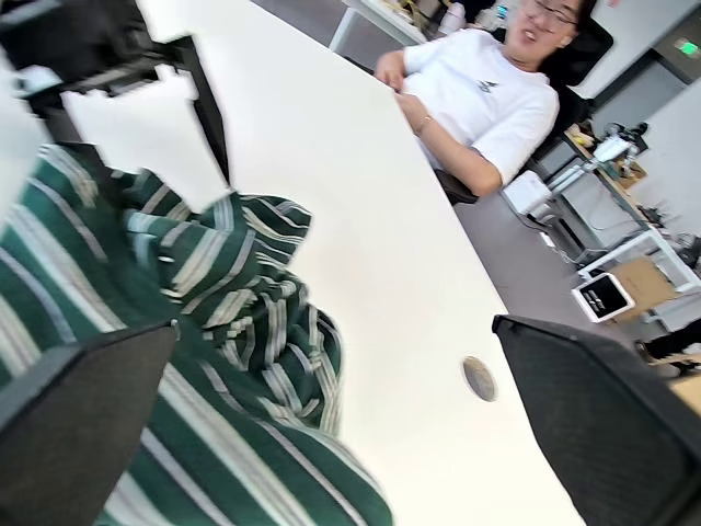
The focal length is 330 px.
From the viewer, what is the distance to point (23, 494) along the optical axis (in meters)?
0.050

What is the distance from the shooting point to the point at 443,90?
3.032 ft

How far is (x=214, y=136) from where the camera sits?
0.204 m

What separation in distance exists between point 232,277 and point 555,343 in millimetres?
153

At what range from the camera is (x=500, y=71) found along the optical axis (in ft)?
2.959

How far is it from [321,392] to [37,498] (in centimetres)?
15.6

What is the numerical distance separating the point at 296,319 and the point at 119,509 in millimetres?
122

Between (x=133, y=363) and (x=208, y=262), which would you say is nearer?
(x=133, y=363)

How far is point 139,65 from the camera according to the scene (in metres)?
0.182

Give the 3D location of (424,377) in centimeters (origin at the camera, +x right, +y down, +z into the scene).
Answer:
(6.6, 7.7, 28.3)

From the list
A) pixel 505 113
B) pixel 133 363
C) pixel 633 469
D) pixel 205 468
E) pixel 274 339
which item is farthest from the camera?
pixel 505 113

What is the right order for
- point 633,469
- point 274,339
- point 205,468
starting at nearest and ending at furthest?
point 633,469 < point 205,468 < point 274,339

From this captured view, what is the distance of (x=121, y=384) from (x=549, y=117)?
111.7 centimetres

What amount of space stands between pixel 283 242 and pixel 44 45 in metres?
0.159

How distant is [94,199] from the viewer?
0.175 m

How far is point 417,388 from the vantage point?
0.273 metres

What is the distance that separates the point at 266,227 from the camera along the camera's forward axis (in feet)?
0.811

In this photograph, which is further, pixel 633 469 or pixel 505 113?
pixel 505 113

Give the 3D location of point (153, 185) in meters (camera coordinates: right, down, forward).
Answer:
(-0.127, -0.066, 0.219)

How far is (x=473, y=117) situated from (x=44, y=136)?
95.6 cm

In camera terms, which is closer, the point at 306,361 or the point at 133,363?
the point at 133,363

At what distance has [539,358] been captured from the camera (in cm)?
7.8

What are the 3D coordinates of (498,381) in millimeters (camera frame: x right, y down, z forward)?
(151, 94, 332)
